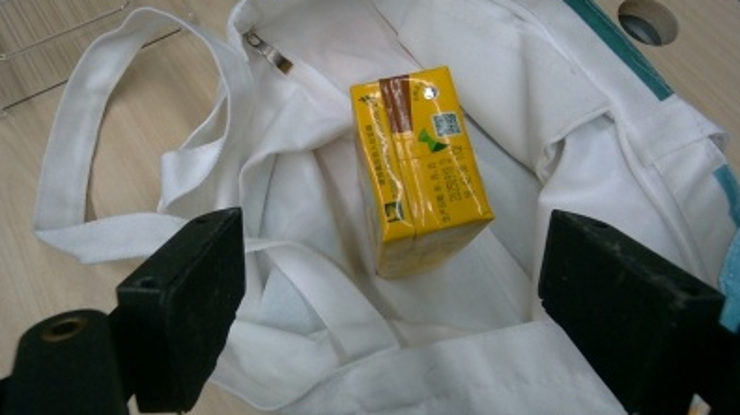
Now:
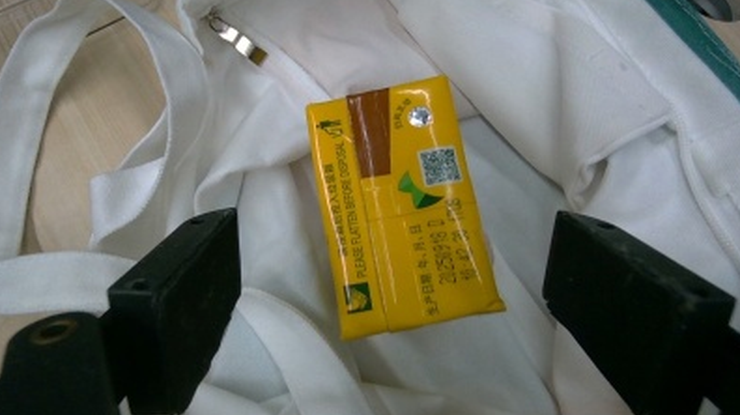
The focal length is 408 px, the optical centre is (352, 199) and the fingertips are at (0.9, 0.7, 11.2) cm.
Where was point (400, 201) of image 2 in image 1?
[420, 148]
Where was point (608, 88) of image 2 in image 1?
[562, 87]
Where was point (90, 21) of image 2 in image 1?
[145, 37]
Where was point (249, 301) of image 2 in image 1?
[289, 255]
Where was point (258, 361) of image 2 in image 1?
[294, 306]
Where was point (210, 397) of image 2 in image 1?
[255, 333]
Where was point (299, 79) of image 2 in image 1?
[321, 83]
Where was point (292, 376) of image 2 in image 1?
[324, 313]
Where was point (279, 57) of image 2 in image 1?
[302, 66]
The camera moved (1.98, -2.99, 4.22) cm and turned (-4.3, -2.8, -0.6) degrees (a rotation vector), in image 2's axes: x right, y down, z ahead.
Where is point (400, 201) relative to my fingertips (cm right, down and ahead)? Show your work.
Same point in image 1: (420, 148)
Lens distortion: small
Without the rotation = (420, 148) rotated by (4.3, 2.8, 0.6) degrees = (442, 117)
Disparity in y = 117 - 201 = -84 px
Pixels from centre = 117 - 199 = -82 px
Depth = (focal length · move down - pixels from centre · move ahead) / disparity = (408 · (-2.99) - (-82) · 4.22) / (-84) = (-1219.92 - (-346.04)) / (-84) = -873.88 / (-84) = 10.4 cm
Right of the camera = (x - centre x) · depth / focal length = (400 - 352) · 10.4 / 408 = 1.2 cm
Down from the camera = (y - centre y) · depth / focal length = (201 - 199) · 10.4 / 408 = 0.1 cm
From the fingertips = (right, down, depth) - fingertips = (1.2, 0.1, 10.4) - (0.9, 0.7, 11.2) = (0.3, -0.6, -0.8) cm
Is that point where the fingertips would close? yes
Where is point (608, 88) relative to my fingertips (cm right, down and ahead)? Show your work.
Same point in image 1: (562, 87)
Lens distortion: small
Without the rotation = (562, 87) rotated by (4.3, 2.8, 0.6) degrees = (595, 52)
Disparity in y = 52 - 88 = -36 px
Pixels from centre = 52 - 199 = -147 px
Depth = (focal length · move down - pixels from centre · move ahead) / disparity = (408 · (-2.99) - (-147) · 4.22) / (-36) = (-1219.92 - (-620.34)) / (-36) = -599.58 / (-36) = 16.7 cm
Right of the camera = (x - centre x) · depth / focal length = (608 - 352) · 16.7 / 408 = 10.5 cm
Down from the camera = (y - centre y) · depth / focal length = (88 - 199) · 16.7 / 408 = -4.5 cm
From the fingertips = (right, down, depth) - fingertips = (10.5, -4.5, 16.7) - (0.9, 0.7, 11.2) = (9.6, -5.2, 5.5) cm
Is that point where the fingertips would close? no
